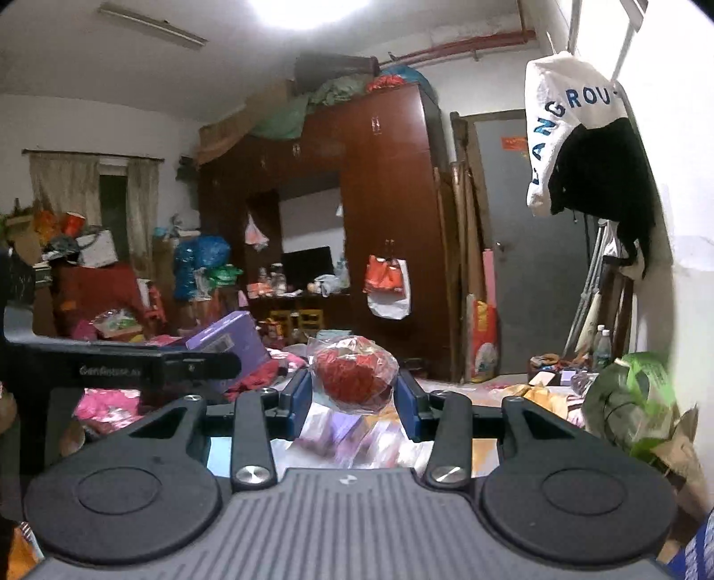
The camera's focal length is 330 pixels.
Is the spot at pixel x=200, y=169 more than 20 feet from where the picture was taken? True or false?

False

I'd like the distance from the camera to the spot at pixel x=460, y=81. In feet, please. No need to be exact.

8 feet

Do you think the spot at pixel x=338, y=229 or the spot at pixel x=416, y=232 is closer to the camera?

The spot at pixel x=416, y=232

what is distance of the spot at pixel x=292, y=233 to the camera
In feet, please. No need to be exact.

11 feet

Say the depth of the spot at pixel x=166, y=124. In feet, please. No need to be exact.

11 feet

